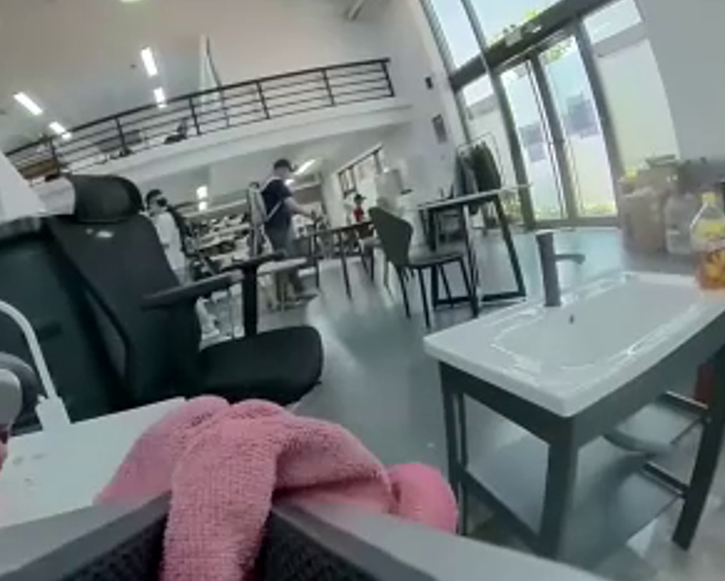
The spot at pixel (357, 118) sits 6.31 meters from the camera.
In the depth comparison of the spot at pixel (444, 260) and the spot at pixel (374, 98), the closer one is the spot at pixel (444, 260).
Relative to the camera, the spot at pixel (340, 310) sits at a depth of 3.20 meters.
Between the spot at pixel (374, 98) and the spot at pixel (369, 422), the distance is 6.26 meters.
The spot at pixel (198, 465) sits 0.08 meters from the camera.
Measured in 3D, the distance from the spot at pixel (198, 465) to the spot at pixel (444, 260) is 2.38 meters.
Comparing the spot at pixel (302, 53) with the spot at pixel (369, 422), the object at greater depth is the spot at pixel (302, 53).
